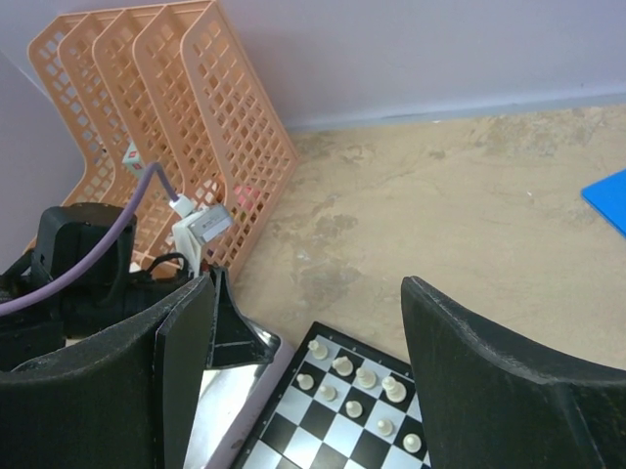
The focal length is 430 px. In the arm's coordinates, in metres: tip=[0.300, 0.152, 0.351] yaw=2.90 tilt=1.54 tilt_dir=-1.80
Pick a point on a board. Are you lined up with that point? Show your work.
Board: pixel (307, 437)
Where the gripper would land if lowered vertically: (431, 456)
Offset right in the picture ≈ -0.120 m
Offset up in the picture ≈ 0.023 m
Picture right, in the arm's axes = (cos(yaw), sin(yaw)) = (cos(2.90), sin(2.90)) = (-0.971, 0.239)
Picture up, in the arm's axes = (-sin(yaw), cos(yaw)) = (-0.239, -0.971)
Move = offset right × picture right + offset up × picture up = -0.120 × (-0.971, 0.239) + 0.023 × (-0.239, -0.971) = (0.111, -0.051) m
Target = tip + move = (0.300, 0.152) + (0.111, -0.051) = (0.411, 0.101) m
Distance to move = √(0.111² + (-0.051)²) = 0.122 m
Lined up (within 0.02 m)? 0.122 ≥ 0.02, so no
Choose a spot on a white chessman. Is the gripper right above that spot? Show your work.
White chessman: pixel (393, 388)
Where the gripper would land if lowered vertically: (431, 456)
Offset right in the picture ≈ -0.020 m
Offset up in the picture ≈ 0.053 m
Picture right, in the arm's axes = (cos(yaw), sin(yaw)) = (cos(2.90), sin(2.90)) = (-0.971, 0.239)
Picture up, in the arm's axes = (-sin(yaw), cos(yaw)) = (-0.239, -0.971)
Move = offset right × picture right + offset up × picture up = -0.020 × (-0.971, 0.239) + 0.053 × (-0.239, -0.971) = (0.007, -0.056) m
Target = tip + move = (0.300, 0.152) + (0.007, -0.056) = (0.307, 0.096) m
Distance to move = √(0.007² + (-0.056)²) = 0.056 m
Lined up (within 0.02 m)? 0.056 ≥ 0.02, so no
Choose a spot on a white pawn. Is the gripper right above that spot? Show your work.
White pawn: pixel (319, 349)
Where the gripper would land if lowered vertically: (431, 456)
Offset right in the picture ≈ -0.102 m
Offset up in the picture ≈ 0.112 m
Picture right, in the arm's axes = (cos(yaw), sin(yaw)) = (cos(2.90), sin(2.90)) = (-0.971, 0.239)
Picture up, in the arm's axes = (-sin(yaw), cos(yaw)) = (-0.239, -0.971)
Move = offset right × picture right + offset up × picture up = -0.102 × (-0.971, 0.239) + 0.112 × (-0.239, -0.971) = (0.072, -0.133) m
Target = tip + move = (0.300, 0.152) + (0.072, -0.133) = (0.372, 0.019) m
Distance to move = √(0.072² + (-0.133)²) = 0.151 m
Lined up (within 0.02 m)? 0.151 ≥ 0.02, so no
